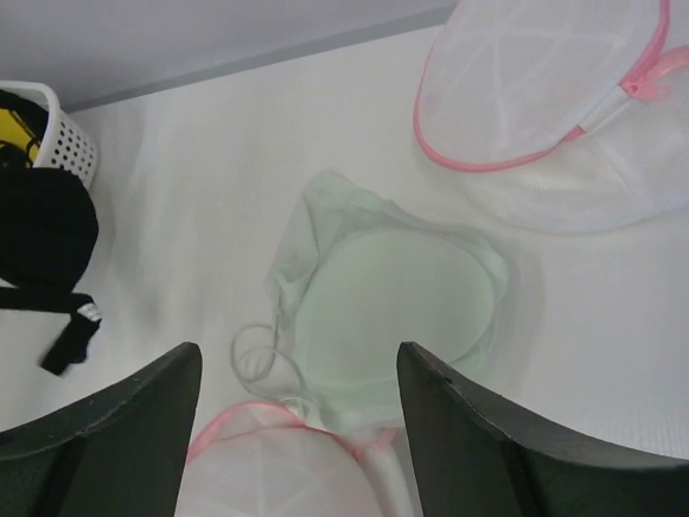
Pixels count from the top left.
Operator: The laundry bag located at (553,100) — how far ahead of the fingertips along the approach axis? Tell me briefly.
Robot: Approximately 16.4 centimetres.
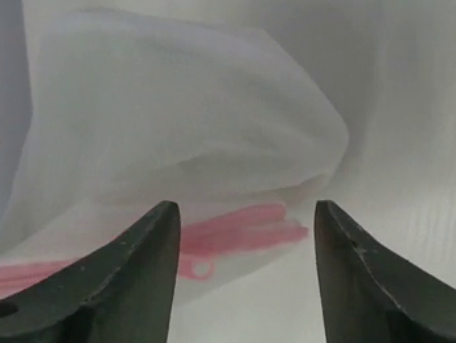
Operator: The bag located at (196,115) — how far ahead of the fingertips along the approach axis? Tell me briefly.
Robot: Approximately 4.9 centimetres.
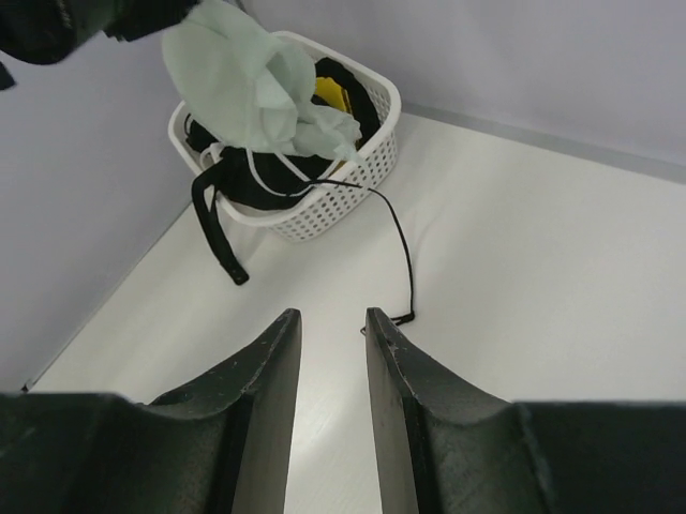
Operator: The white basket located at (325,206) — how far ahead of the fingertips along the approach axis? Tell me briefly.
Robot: Approximately 26.9 centimetres.
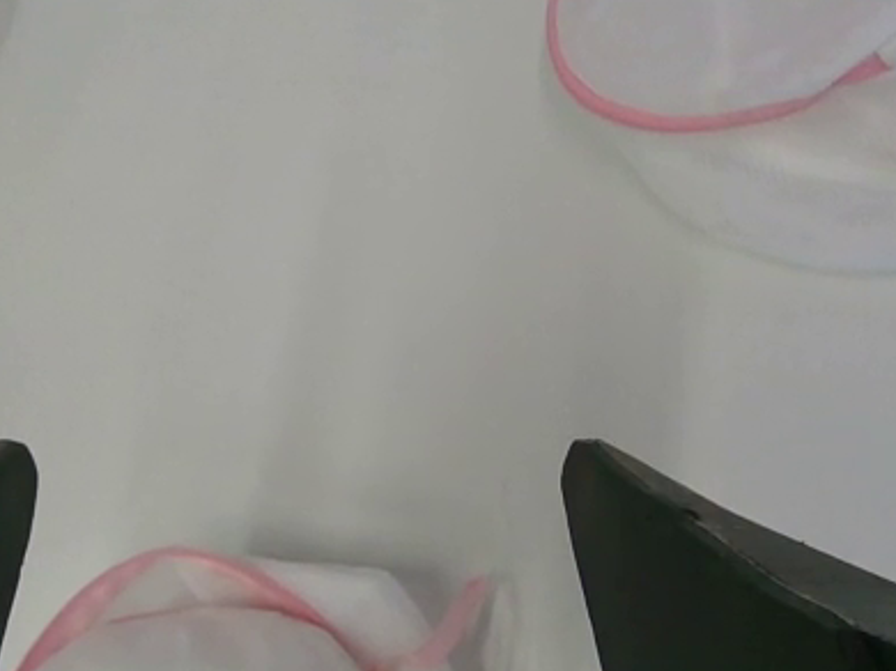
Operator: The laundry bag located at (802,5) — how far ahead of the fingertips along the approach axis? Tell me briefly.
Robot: Approximately 15.2 centimetres.
